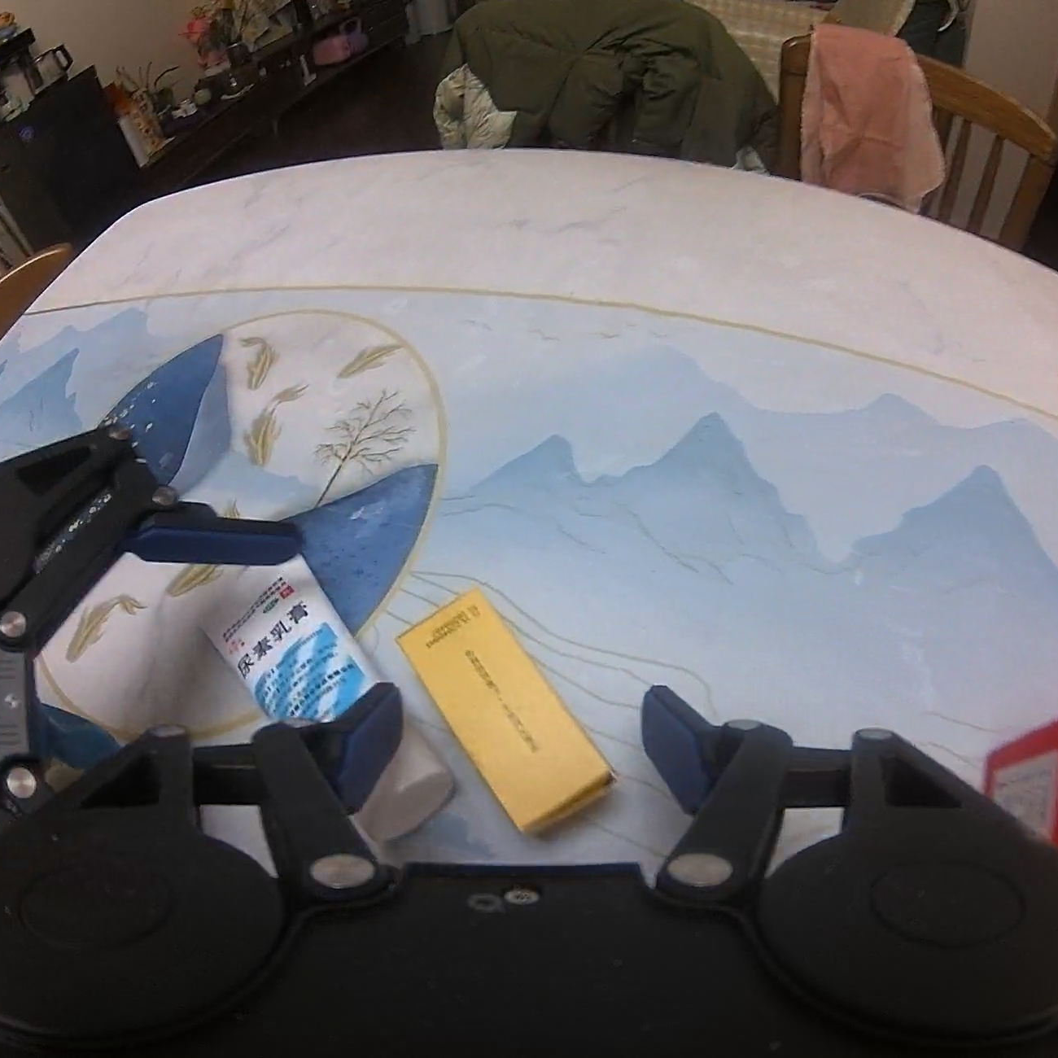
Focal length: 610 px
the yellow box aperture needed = 30 mm.
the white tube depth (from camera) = 188 mm.
